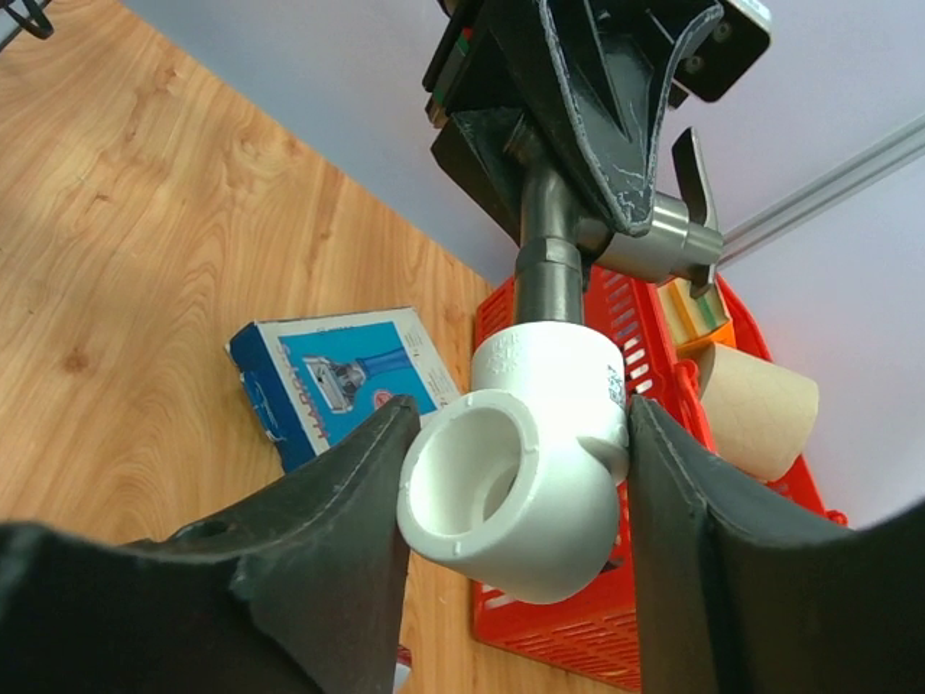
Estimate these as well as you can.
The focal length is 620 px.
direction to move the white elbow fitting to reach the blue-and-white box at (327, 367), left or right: left
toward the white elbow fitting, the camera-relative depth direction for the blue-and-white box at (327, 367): closer
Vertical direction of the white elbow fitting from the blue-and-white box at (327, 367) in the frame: down
